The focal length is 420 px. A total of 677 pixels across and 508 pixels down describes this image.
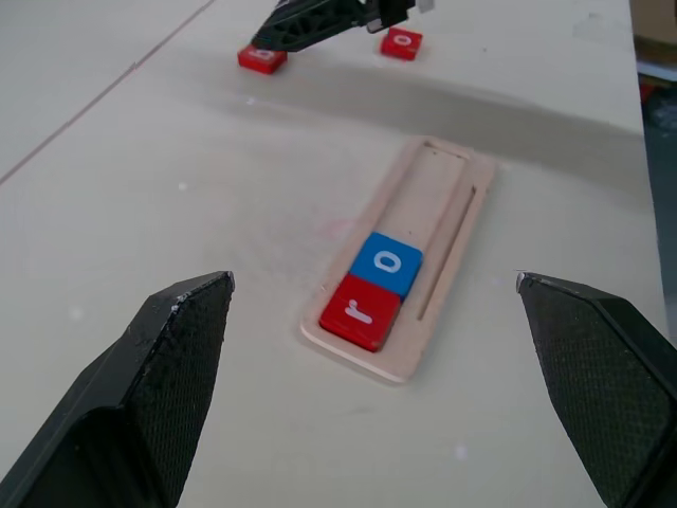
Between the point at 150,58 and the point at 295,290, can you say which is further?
the point at 150,58

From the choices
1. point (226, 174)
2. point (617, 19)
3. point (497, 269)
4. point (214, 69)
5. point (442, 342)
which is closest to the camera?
point (442, 342)

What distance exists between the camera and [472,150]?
293mm

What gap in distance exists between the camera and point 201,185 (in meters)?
0.259

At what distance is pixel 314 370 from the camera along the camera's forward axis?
0.650 ft

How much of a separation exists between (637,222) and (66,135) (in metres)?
0.377

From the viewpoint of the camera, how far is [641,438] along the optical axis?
0.202 ft

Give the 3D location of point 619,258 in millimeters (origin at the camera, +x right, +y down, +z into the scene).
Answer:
(169, 2, 248)

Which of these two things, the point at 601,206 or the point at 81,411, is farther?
the point at 601,206

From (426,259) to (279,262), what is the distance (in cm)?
8.2

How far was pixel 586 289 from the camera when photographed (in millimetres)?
82

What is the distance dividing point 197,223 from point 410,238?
12.5 centimetres

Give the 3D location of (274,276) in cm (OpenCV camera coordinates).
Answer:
(-3.5, 1.2, 22.6)

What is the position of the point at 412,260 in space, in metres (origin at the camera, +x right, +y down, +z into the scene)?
(0.040, 0.003, 0.226)

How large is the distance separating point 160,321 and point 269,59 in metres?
0.300

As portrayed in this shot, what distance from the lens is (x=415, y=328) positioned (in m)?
0.208

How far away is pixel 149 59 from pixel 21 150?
0.120 meters

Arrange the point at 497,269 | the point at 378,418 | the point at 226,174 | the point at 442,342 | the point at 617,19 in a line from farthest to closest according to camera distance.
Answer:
the point at 617,19
the point at 226,174
the point at 497,269
the point at 442,342
the point at 378,418

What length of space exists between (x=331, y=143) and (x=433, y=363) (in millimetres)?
164

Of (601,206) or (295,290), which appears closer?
(295,290)

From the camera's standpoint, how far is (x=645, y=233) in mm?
262

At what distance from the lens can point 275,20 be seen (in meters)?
0.296

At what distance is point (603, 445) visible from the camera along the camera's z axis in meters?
0.070
